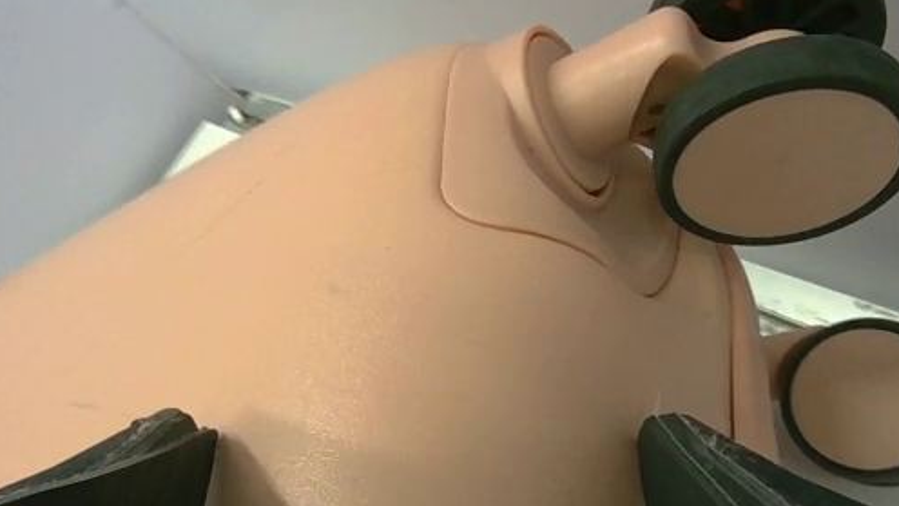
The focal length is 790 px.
<question>Pulling the wheel at x=789, y=138 toward the side edge of the photo it's farthest from: left or right?</question>
<answer>left</answer>
<question>If the caster at x=870, y=398 were moved to exactly where the wheel at x=789, y=138 is, would it look smaller in the photo?</question>
<answer>no</answer>
<question>Drag the wheel at x=789, y=138 horizontally toward the nearest side edge of the frame. Which of its sides is at the front, right or left?</question>
<answer>right</answer>
<question>After exchanging the positions of the wheel at x=789, y=138 and the caster at x=870, y=398, would the camera see the caster at x=870, y=398 as the nearer of the two?</question>
<answer>yes</answer>
<question>Would packing the caster at x=870, y=398 away shrink the tally of items left of the gripper in the camera's view?</question>
<answer>no</answer>
